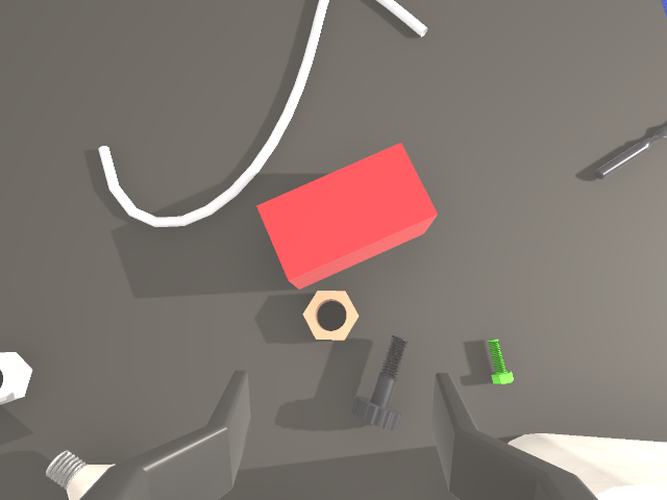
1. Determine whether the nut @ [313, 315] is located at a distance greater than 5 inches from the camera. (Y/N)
Y
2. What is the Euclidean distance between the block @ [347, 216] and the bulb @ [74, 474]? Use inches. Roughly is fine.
around 7 inches
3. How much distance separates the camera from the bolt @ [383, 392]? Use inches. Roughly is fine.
around 9 inches
